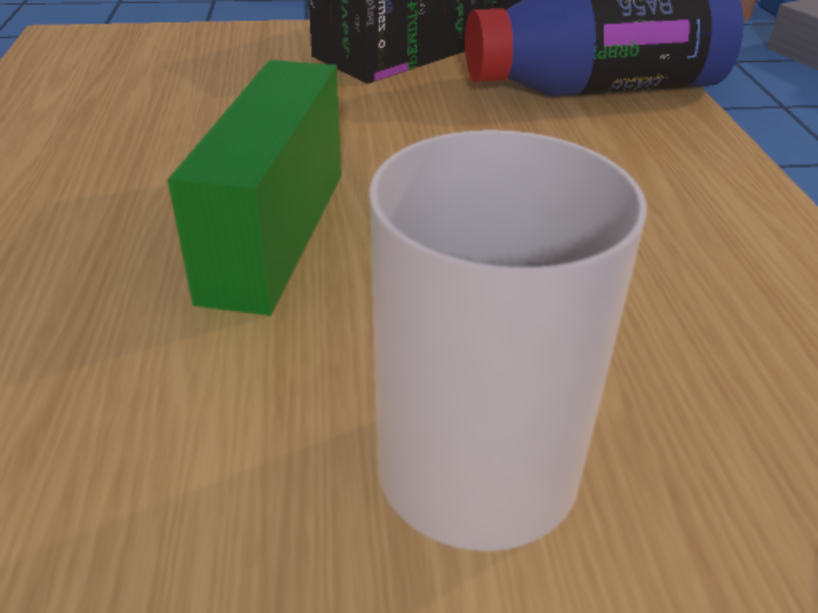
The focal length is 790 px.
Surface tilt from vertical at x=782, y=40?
About 0°.
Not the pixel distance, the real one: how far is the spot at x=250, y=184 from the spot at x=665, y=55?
About 8 inches.
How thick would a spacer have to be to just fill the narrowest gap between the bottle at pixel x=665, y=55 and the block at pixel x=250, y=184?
About 3 inches.
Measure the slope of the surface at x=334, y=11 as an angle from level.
About 90°.
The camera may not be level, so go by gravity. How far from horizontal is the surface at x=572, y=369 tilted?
About 90°.
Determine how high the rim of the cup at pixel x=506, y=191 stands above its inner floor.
About 3 inches.
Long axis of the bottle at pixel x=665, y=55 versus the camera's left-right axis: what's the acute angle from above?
About 11°.
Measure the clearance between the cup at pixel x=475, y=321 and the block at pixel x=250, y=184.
About 2 inches.
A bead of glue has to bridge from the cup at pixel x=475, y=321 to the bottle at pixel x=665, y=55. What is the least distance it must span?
About 7 inches.
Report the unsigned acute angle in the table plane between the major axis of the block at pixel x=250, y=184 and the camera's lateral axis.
About 80°.
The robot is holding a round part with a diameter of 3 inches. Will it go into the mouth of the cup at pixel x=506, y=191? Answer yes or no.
No.
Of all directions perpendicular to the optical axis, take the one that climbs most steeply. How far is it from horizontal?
About 51°.
